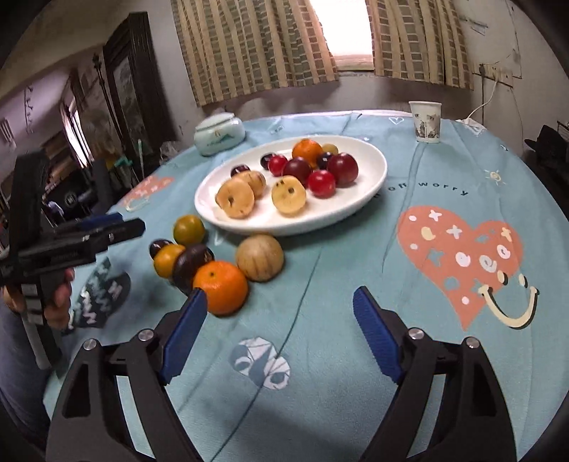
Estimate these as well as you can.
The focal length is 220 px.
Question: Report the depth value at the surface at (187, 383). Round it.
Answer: Maybe 12 centimeters.

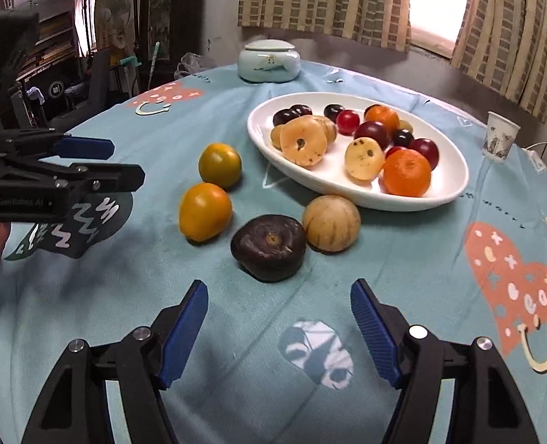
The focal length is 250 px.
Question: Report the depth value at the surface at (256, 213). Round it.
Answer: Maybe 20 centimeters.

